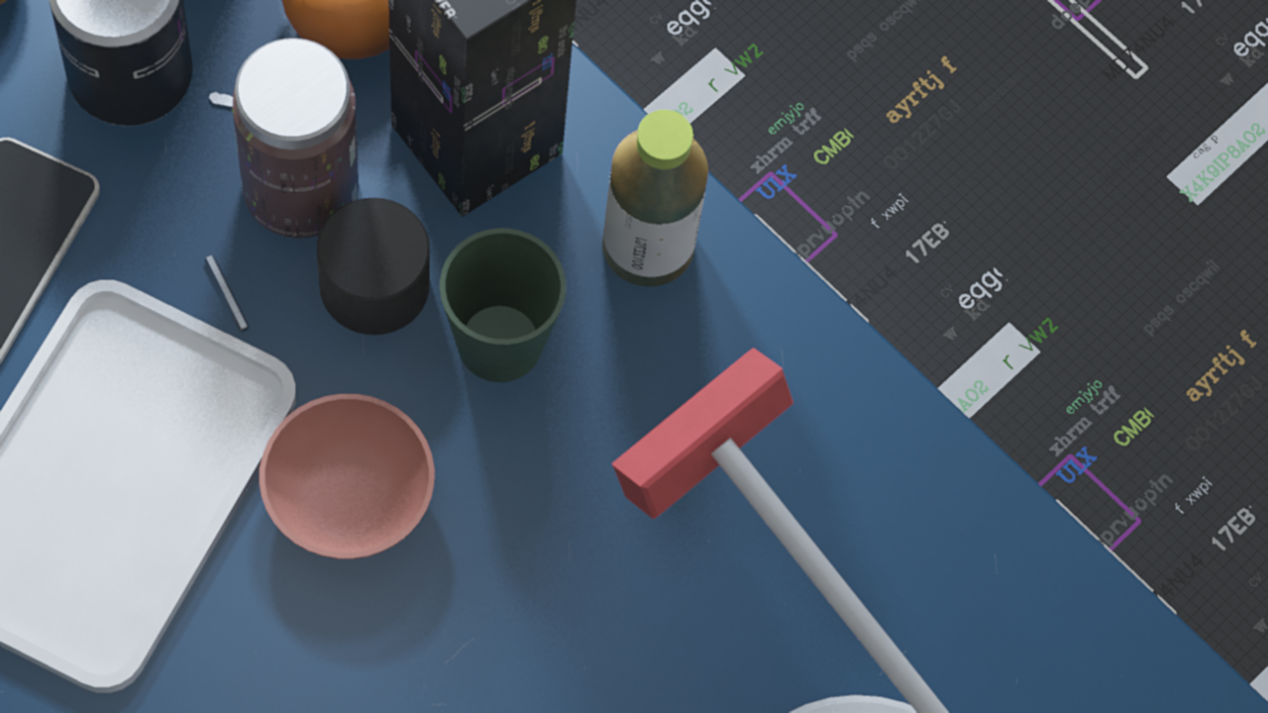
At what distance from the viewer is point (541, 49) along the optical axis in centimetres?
178.6

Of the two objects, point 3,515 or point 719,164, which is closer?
point 3,515

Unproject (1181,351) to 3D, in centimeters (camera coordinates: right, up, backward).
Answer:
(47.9, 0.5, -287.8)

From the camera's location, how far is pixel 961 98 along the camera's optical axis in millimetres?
2958

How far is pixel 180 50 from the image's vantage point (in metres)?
1.89

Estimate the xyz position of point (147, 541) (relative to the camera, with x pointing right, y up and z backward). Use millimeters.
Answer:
(-271, -103, -1832)

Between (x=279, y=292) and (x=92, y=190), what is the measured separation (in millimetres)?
125

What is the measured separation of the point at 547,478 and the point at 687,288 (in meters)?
0.14

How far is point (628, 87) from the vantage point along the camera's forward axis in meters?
2.94

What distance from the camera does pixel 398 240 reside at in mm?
1854

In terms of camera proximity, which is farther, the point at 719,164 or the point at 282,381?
the point at 719,164

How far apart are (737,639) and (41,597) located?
387mm

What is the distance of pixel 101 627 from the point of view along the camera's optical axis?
181.2 centimetres

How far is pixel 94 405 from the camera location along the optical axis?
186.0cm

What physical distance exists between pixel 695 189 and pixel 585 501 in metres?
0.19

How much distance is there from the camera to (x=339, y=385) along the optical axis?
6.156 ft

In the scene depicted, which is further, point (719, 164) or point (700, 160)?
point (719, 164)
